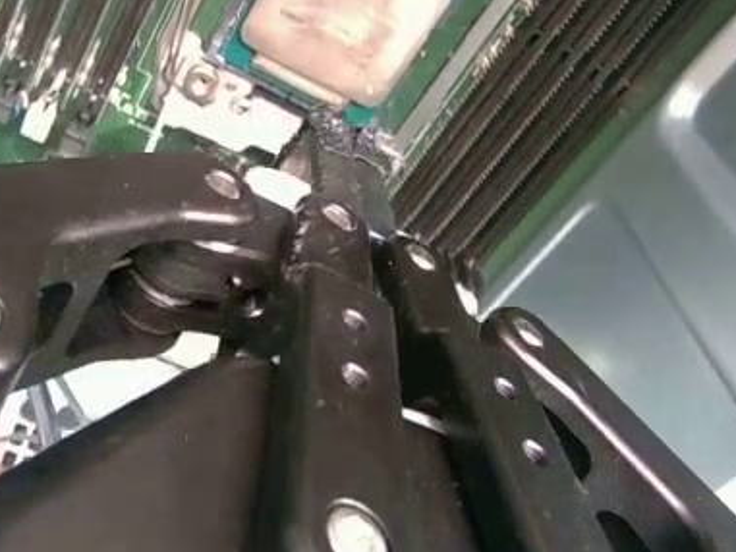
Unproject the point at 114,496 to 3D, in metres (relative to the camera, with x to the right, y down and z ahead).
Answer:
(-0.021, 0.018, 0.062)

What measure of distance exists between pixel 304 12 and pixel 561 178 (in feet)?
0.307

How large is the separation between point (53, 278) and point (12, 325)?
16mm

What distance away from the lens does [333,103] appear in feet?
0.674

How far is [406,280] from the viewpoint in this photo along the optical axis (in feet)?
0.391

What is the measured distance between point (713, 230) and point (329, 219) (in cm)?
11.1

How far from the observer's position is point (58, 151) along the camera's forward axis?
213mm

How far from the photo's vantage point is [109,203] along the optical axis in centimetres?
9.2

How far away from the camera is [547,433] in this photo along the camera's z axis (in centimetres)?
9.5

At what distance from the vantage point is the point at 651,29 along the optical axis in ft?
0.678

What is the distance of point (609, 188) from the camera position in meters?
0.227

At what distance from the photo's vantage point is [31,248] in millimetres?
78

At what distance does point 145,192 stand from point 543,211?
0.164 m

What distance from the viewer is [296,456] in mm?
68

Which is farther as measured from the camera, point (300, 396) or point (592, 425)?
point (592, 425)

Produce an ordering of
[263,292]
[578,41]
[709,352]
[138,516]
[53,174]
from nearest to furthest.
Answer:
[138,516] → [53,174] → [263,292] → [709,352] → [578,41]

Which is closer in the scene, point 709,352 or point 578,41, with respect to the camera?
point 709,352

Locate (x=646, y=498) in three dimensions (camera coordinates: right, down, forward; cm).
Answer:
(3.5, 2.8, 10.5)

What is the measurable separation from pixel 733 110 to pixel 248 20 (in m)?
0.125

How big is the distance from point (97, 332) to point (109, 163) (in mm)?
23

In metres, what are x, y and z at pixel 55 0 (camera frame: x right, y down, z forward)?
(-0.080, -0.070, 0.183)

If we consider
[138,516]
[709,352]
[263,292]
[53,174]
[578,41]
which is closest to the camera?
[138,516]

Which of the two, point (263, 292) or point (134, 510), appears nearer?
point (134, 510)
